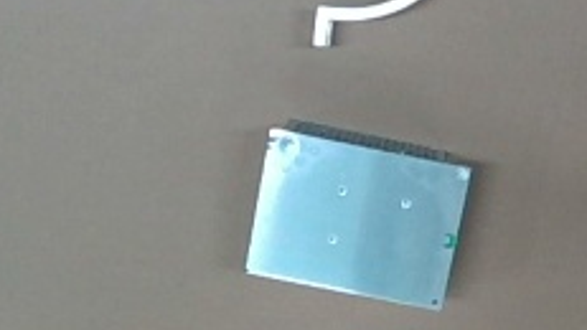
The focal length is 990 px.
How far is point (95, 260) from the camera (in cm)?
67.7
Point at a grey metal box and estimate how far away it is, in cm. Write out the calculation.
Location: (357, 209)
Edges: (259, 194), (459, 234)
Apparent size = sqrt((459 - 259)**2 + (234 - 194)**2) = 204 px
Actual size ~ 13.0 cm
Depth = focal length * actual size / apparent size = 990 * 13.0 / 204 = 63.1 cm
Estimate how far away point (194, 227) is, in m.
0.673
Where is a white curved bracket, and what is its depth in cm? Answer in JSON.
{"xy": [329, 13], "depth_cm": 62.8}
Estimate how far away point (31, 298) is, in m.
0.681
